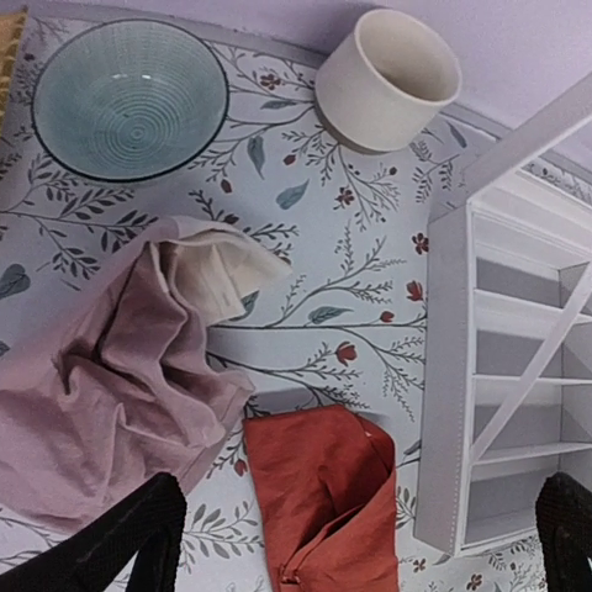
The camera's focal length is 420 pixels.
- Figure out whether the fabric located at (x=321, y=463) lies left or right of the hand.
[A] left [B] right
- A
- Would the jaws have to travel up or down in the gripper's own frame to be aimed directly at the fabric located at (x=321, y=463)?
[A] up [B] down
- B
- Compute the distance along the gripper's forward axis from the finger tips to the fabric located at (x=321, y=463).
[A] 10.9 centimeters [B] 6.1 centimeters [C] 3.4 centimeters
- A
